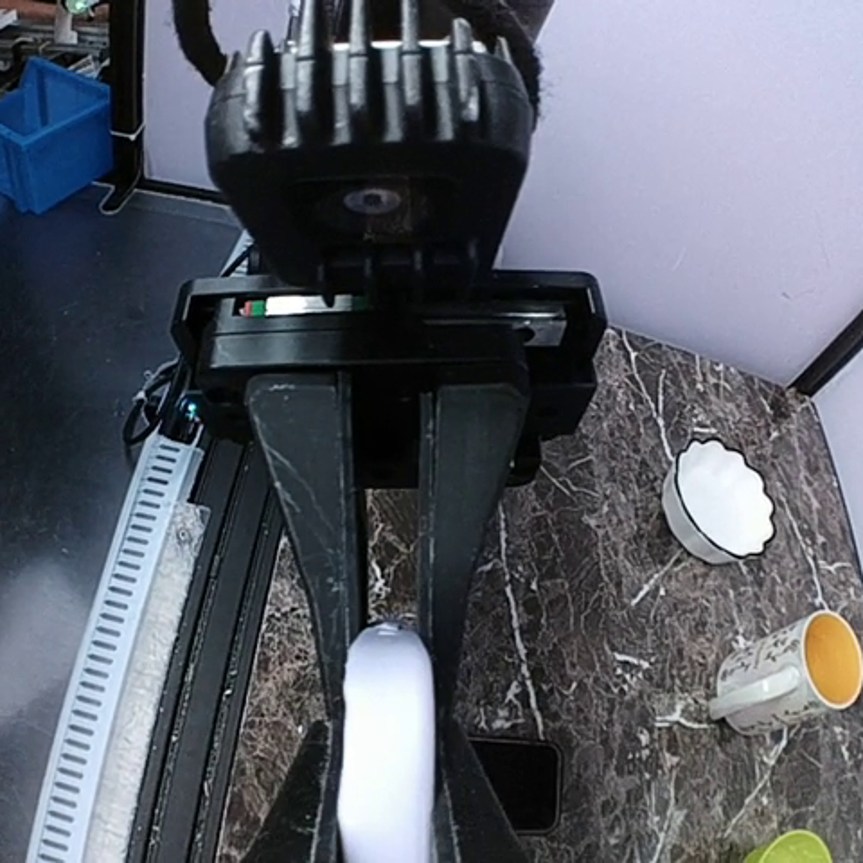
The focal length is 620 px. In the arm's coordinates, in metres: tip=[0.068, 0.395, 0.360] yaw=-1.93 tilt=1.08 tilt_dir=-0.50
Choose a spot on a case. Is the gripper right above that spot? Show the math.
Case: pixel (389, 738)
Where the gripper would land: (258, 790)
Error right in the picture ≈ -0.007 m (measured parallel to the ground, though from here the point appears right of the landing spot)
Error up in the picture ≈ -0.002 m
Picture right, in the arm's axes = (cos(yaw), sin(yaw)) = (cos(-1.93), sin(-1.93)) = (-0.352, -0.936)
Picture up, in the arm's axes = (-sin(yaw), cos(yaw)) = (0.936, -0.352)
Move = error right × picture right + error up × picture up = -0.007 × (-0.352, -0.936) + (-0.002) × (0.936, -0.352) = (0.001, 0.007) m
Goal = tip + move = (0.068, 0.395) + (0.001, 0.007) = (0.069, 0.402) m
Length of the move = √(0.001² + 0.007²) = 0.007 m
Lined up (within 0.02 m)? 0.007 < 0.02, so yes
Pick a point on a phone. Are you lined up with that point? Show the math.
Phone: pixel (516, 782)
Where the gripper would land: (258, 790)
Error right in the picture ≈ 0.187 m
Error up in the picture ≈ 0.006 m
Picture right, in the arm's axes = (cos(yaw), sin(yaw)) = (cos(-1.93), sin(-1.93)) = (-0.352, -0.936)
Picture up, in the arm's axes = (-sin(yaw), cos(yaw)) = (0.936, -0.352)
Move = error right × picture right + error up × picture up = 0.187 × (-0.352, -0.936) + 0.006 × (0.936, -0.352) = (-0.060, -0.177) m
Goal = tip + move = (0.068, 0.395) + (-0.060, -0.177) = (0.008, 0.218) m
Length of the move = √((-0.060)² + (-0.177)²) = 0.187 m
Lined up (within 0.02 m)? 0.187 ≥ 0.02, so no
